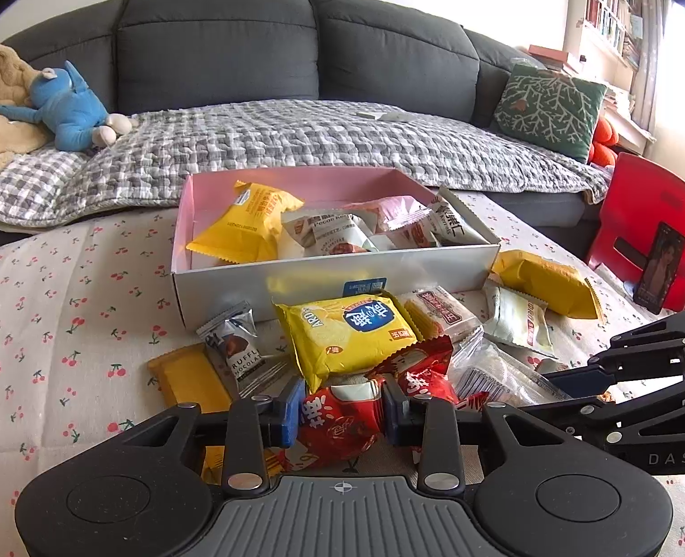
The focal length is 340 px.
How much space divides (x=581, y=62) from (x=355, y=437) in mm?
2137

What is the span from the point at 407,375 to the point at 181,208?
0.216 metres

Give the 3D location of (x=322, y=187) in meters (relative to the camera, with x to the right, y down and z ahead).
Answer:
(-0.024, -0.107, 0.385)

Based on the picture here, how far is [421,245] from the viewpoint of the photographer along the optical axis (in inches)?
10.37

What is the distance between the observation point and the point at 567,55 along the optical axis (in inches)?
42.39

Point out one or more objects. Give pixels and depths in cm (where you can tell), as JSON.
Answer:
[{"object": "chocolate bar", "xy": [236, 342], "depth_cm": 18.6}, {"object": "red snack pack", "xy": [344, 423], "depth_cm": 11.7}, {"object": "yellow biscuit pack", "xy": [348, 333], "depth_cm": 18.6}, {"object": "red chair", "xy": [645, 225]}, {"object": "grey sofa", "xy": [299, 59], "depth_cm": 79.1}, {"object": "orange pack", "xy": [186, 378], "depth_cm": 17.1}]

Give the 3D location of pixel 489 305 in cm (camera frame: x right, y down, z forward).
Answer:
(11.7, 2.1, 24.9)

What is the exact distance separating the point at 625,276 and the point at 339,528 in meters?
0.746

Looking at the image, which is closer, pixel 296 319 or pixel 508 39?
pixel 296 319

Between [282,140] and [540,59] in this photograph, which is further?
[540,59]

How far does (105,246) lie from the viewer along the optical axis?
0.936 feet

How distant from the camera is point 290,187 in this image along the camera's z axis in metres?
0.371

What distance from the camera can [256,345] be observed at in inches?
7.62

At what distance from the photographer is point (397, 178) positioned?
40.1 cm

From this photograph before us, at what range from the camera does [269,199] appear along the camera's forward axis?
0.279m

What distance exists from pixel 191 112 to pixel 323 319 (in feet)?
2.160

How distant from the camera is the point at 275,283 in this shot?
0.206 m
